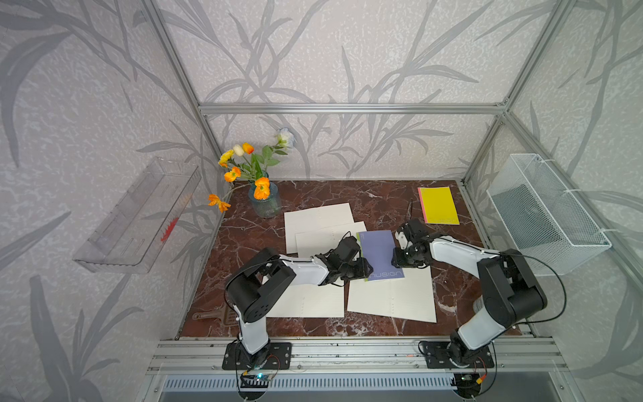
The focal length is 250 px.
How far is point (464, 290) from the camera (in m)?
0.890
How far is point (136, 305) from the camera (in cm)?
70.0
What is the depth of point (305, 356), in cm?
76.5
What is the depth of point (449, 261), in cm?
62.0
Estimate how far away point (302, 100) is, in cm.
95.7
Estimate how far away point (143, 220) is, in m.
0.726
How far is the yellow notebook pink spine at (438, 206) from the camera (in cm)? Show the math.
Opposite edges: (421, 207), (456, 205)
True size ~ 16.3 cm
Apparent size = sqrt((456 - 421)**2 + (207 - 205)**2) = 35 px
Distance = focal length * true size / apparent size = 250 * 16.3 / 35 = 116.4 cm
